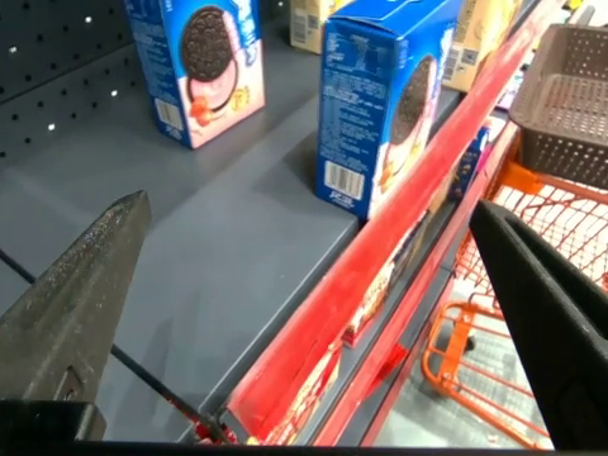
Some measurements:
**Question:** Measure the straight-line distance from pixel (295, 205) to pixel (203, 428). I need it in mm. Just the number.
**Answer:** 162

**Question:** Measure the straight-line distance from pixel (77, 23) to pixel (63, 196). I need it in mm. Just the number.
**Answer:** 158

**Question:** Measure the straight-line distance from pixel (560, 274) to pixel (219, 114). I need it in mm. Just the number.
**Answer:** 307

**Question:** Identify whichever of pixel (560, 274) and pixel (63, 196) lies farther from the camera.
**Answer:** pixel (63, 196)

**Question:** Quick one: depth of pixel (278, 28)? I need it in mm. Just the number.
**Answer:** 486

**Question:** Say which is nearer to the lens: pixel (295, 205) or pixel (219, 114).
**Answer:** pixel (295, 205)

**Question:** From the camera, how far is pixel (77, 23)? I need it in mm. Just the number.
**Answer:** 344

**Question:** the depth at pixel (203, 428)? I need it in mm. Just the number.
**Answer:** 209

